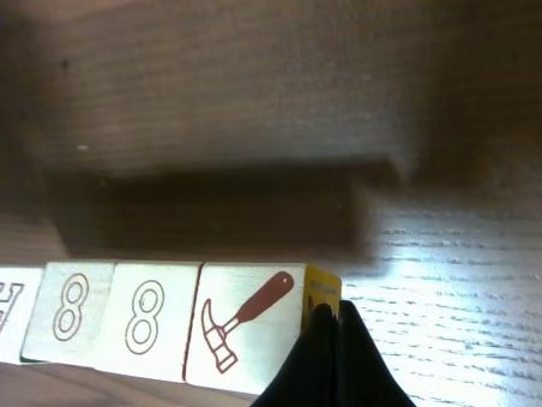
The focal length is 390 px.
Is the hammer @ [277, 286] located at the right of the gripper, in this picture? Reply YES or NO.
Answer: NO.
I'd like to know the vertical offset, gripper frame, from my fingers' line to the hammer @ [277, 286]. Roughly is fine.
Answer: 1 centimetre up.
